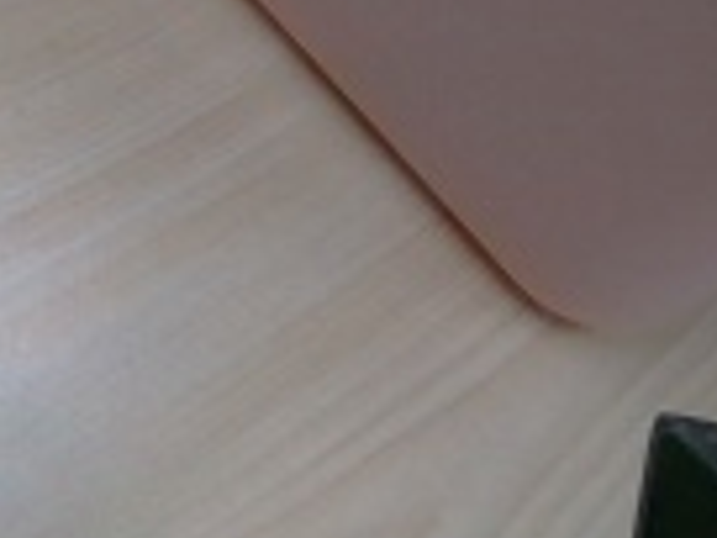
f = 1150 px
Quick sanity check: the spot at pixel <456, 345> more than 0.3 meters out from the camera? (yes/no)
No.
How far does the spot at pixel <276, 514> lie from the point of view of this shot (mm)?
174 millimeters.
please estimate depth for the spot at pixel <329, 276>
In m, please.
0.202 meters.
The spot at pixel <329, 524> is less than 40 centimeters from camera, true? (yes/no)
Yes.
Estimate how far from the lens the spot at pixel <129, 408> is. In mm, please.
169 millimeters.
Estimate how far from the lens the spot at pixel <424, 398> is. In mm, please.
200 millimeters.
